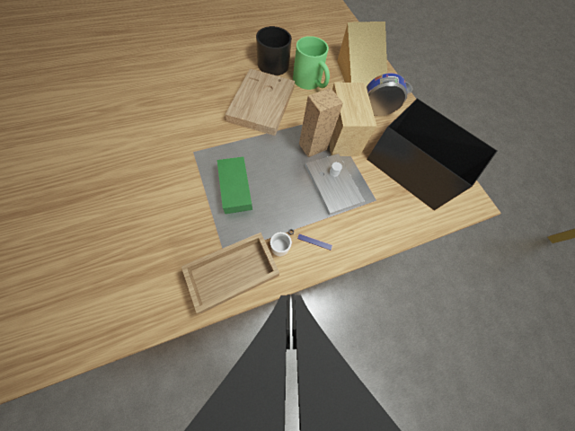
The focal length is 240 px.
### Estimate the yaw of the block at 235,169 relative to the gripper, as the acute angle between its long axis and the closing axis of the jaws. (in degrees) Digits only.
78

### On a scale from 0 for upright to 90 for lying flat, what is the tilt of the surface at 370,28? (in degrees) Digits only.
58

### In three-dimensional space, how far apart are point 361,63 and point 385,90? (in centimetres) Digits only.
12

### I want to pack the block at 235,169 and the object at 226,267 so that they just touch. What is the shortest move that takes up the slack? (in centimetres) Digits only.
5

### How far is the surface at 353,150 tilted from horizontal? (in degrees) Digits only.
90

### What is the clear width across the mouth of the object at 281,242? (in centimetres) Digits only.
3

